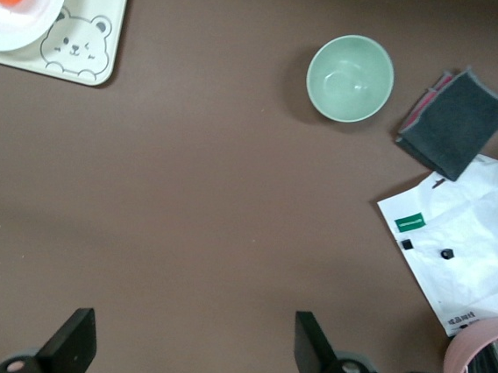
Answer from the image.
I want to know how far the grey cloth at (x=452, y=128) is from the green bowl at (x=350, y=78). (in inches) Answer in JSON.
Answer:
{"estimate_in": 6.9}
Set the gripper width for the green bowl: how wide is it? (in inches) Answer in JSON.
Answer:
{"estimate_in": 4.7}
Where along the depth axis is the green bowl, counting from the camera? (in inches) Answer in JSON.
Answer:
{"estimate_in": 20.5}
